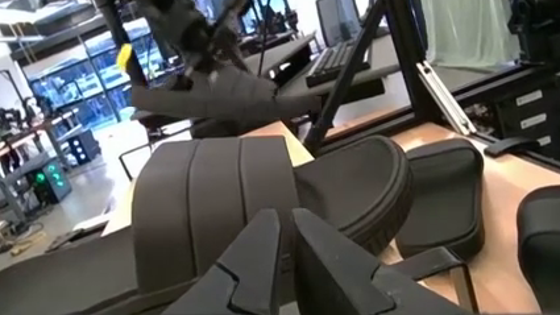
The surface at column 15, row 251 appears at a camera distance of twelve feet.
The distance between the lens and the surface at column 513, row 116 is three feet.
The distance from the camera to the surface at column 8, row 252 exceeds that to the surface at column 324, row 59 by eight feet.
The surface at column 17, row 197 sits fifteen feet from the camera.
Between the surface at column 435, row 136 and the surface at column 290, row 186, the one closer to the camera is the surface at column 290, row 186.
